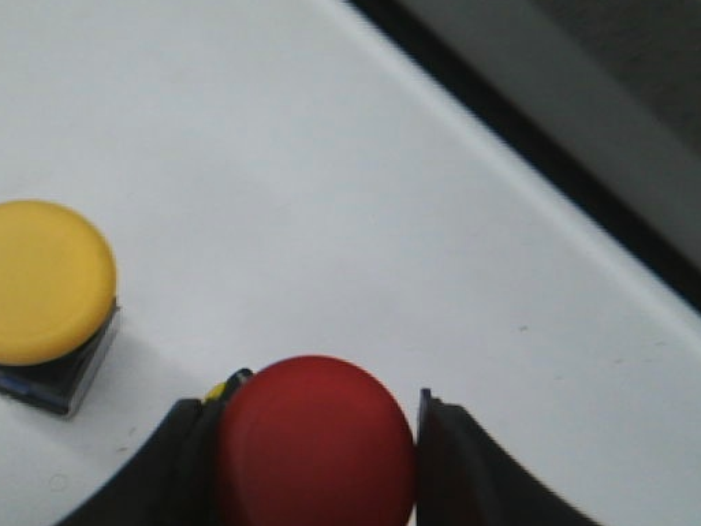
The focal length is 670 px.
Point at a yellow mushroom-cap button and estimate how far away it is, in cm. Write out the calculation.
Location: (23, 283)
Opposite edges: (24, 200), (24, 365)
Size in pixels = 365 - 200 = 165 px
Actual size ≈ 3.8 cm
Depth = focal length × actual size / size in pixels = 670 × 3.8 / 165 = 15.4 cm
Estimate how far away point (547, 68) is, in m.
0.26
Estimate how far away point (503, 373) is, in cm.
25.9
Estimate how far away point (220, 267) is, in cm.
24.3
